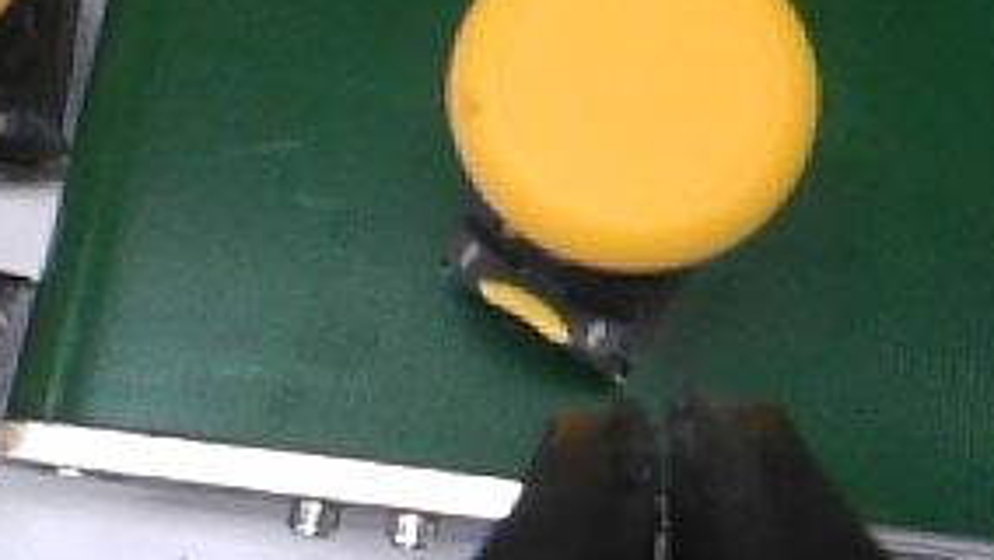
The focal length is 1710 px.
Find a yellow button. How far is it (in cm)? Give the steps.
Location: (635, 68)
Edge pixels: (449, 94), (817, 94)
Size in pixels = 817 − 449 = 368 px
Actual size ≈ 4.4 cm
Distance = focal length × actual size / size in pixels = 1710 × 4.4 / 368 = 20.4 cm
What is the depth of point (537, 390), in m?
0.241
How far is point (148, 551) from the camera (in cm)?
29.6
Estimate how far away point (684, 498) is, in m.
0.110
